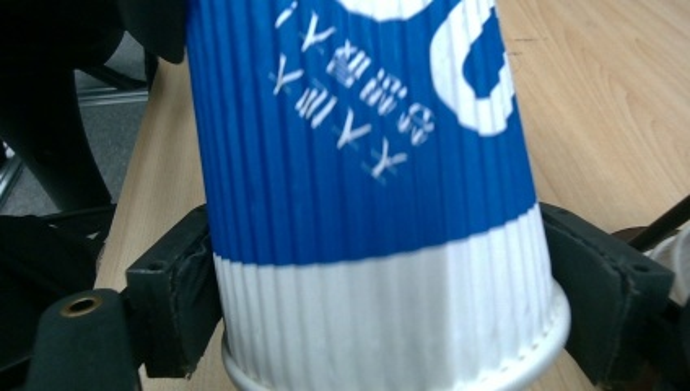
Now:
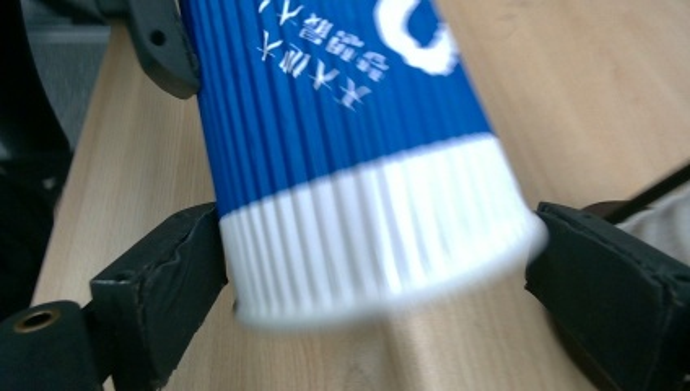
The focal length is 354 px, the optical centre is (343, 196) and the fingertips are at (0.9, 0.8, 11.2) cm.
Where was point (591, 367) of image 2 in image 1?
out of view
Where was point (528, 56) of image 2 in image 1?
[537, 88]
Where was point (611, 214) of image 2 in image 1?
[634, 239]
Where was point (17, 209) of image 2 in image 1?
[64, 261]
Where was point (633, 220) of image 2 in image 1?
[660, 247]
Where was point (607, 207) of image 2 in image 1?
[633, 233]
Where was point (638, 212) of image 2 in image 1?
[665, 239]
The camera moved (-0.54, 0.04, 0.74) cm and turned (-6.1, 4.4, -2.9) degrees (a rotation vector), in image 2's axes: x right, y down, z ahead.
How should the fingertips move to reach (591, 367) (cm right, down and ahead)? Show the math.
Same point in image 1: out of view, so can't triangulate
Estimated depth ≈ 15.0 cm
Right of the camera = (x - centre x) * depth / focal length = (591 - 343) * 15.0 / 354 = 10.5 cm
Down from the camera = (y - centre y) * depth / focal length = (367 - 196) * 15.0 / 354 = 7.2 cm
Offset = (right, down, depth) - fingertips = (10.5, 7.2, 15.0) - (0.9, 0.8, 11.2) = (9.6, 6.4, 3.8) cm
If I closed now, would that point be between the fingertips? no
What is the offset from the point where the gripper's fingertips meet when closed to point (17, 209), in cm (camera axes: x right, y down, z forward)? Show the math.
Same point in image 1: (64, 261)
Lens distortion: small
Corrected for the turn = (64, 261) rotated by (6.1, -4.4, 2.9) degrees = (19, 210)
Disparity in x = 19 - 17 = 2 px, too small to triangulate
Estimated depth ≈ 22.2 cm
Right of the camera ≈ -20.7 cm
Down from the camera ≈ 0.8 cm
Offset = (right, down, depth) - fingertips = (-20.7, 0.8, 22.2) - (0.9, 0.8, 11.2) = (-21.6, 0.0, 11.0) cm
If I closed now, would that point be between the fingertips? no
